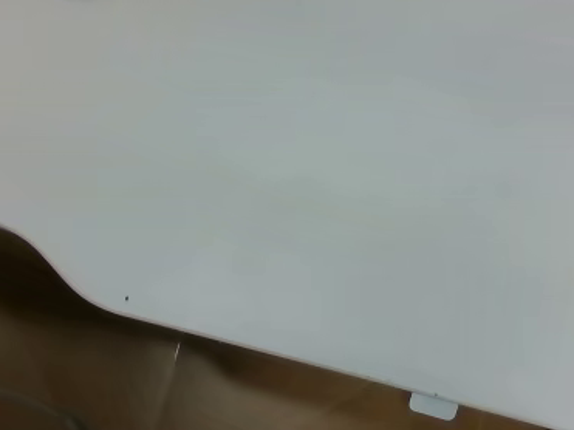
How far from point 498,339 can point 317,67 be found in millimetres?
153

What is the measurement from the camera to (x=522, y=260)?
0.434 meters

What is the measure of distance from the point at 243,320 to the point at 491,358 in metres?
0.114

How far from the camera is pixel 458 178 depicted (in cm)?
44.1

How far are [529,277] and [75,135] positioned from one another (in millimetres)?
221

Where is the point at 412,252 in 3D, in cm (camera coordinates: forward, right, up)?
(43.4, 5.8, -1.8)

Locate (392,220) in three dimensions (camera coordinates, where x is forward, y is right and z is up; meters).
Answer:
(0.437, 0.049, -0.003)

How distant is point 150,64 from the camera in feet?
1.474

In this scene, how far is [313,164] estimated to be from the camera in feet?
1.448

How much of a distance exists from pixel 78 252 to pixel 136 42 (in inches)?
4.09

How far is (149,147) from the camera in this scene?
44.3 centimetres

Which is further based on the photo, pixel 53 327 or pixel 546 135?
pixel 53 327

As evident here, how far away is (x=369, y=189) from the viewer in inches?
17.30

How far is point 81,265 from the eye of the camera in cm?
43.3

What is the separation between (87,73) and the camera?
1.471ft

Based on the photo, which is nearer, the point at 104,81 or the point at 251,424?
the point at 104,81

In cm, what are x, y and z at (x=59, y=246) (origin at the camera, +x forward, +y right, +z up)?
(43.4, -10.5, -1.5)

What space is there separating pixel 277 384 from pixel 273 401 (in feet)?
0.070

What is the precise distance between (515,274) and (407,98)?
0.317 feet

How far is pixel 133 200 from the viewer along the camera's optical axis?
1.438 feet
